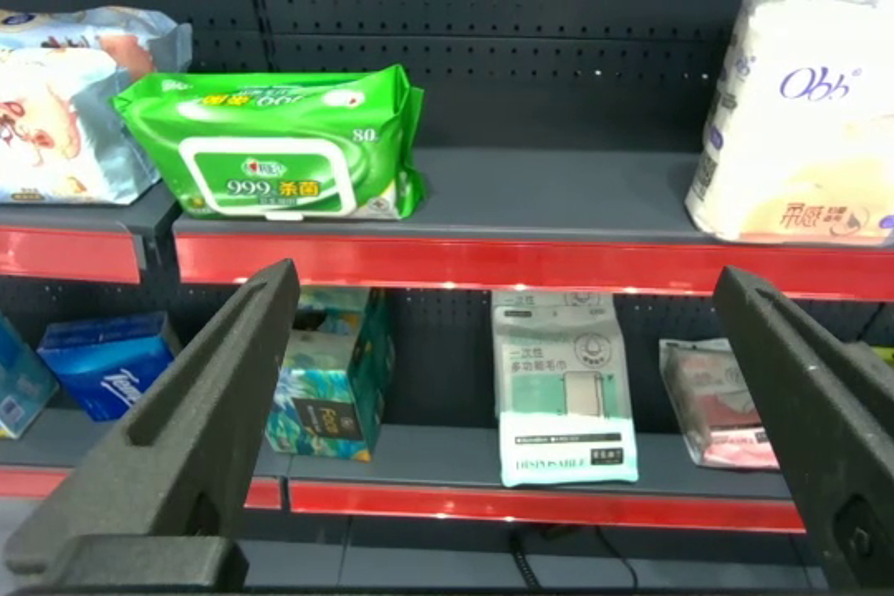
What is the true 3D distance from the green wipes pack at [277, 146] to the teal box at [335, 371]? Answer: 27.7cm.
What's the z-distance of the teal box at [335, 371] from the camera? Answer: 58.1cm.
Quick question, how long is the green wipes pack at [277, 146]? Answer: 18.1cm.
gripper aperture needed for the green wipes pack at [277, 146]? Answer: 10.4cm.
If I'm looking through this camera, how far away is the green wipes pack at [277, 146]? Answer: 36.8cm.
